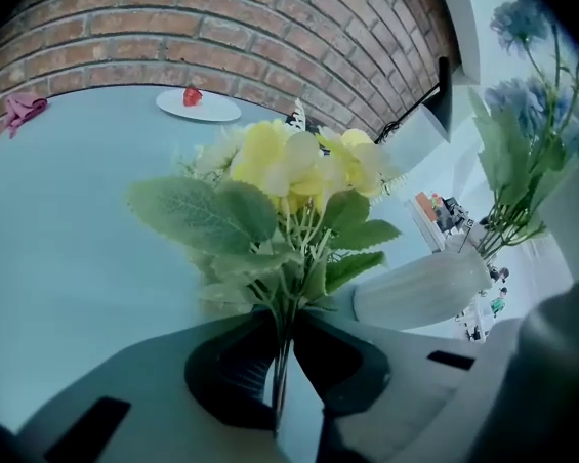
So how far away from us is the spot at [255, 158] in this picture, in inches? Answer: 3.1 inches
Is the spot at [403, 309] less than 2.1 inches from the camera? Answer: nope
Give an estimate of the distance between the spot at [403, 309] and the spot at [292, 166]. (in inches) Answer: 5.6 inches
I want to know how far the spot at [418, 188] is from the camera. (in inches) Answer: 32.2 inches
